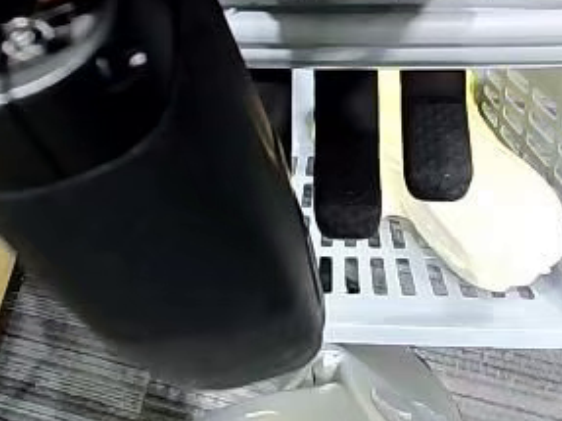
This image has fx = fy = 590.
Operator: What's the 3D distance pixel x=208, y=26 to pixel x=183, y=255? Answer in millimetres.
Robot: 26 mm
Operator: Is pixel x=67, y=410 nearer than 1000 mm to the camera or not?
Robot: Yep
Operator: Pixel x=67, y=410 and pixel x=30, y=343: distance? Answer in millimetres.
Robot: 82 mm
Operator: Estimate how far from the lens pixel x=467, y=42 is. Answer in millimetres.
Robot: 97 mm
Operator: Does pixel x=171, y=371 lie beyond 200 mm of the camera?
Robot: Nope
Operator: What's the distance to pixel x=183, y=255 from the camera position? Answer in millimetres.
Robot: 69 mm
